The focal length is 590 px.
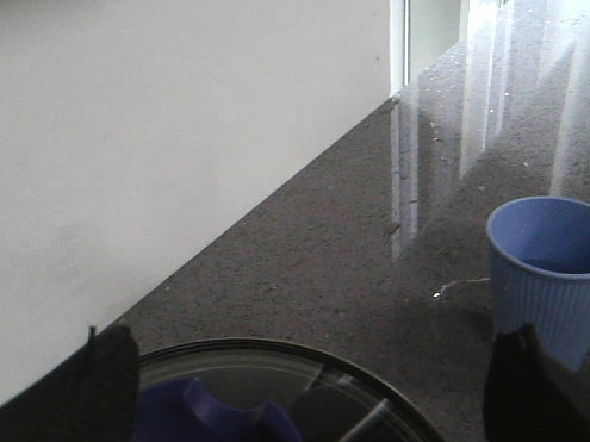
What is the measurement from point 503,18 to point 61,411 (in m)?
1.079

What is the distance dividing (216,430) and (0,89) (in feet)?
0.895

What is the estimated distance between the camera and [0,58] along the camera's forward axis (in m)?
0.344

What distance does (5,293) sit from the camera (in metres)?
0.393

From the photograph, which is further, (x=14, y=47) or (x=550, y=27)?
(x=550, y=27)

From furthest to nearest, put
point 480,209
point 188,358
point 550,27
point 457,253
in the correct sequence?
1. point 550,27
2. point 480,209
3. point 457,253
4. point 188,358

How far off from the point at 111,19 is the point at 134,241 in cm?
17.0

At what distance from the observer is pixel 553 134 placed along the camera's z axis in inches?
26.35

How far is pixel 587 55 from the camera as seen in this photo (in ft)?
2.765

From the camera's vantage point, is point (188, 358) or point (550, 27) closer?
point (188, 358)

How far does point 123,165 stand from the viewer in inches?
17.35

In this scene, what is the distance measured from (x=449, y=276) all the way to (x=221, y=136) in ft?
0.766

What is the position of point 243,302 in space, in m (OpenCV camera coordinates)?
(-0.042, 0.067, 0.491)

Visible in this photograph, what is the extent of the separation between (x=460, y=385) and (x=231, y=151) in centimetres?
28.3

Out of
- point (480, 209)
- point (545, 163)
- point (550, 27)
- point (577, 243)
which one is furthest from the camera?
point (550, 27)

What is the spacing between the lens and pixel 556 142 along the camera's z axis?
0.654 metres

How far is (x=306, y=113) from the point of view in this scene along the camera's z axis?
2.062ft

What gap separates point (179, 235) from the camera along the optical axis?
519mm

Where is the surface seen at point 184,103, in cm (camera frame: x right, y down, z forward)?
(-8.9, -9.5, 47.2)

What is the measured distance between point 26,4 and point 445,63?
2.142 feet

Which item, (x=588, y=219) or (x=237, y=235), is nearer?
(x=588, y=219)

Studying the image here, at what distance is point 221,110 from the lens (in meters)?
0.513

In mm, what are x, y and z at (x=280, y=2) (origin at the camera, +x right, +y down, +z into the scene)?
(-13, -201, 538)
